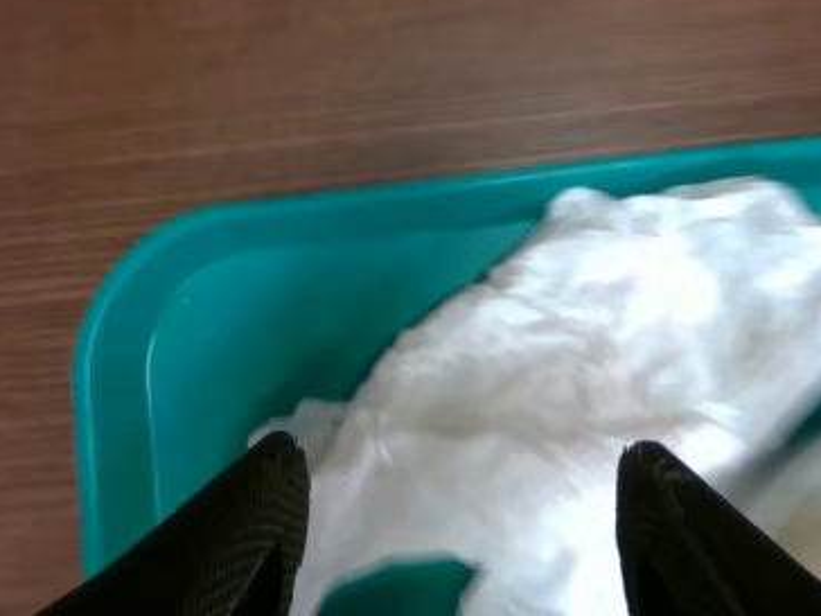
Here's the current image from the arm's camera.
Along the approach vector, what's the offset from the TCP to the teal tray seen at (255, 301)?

12.3 cm

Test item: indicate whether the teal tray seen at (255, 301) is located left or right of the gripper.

Left

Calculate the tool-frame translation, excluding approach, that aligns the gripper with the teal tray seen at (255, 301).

Left 6.6 cm, then down 5.4 cm

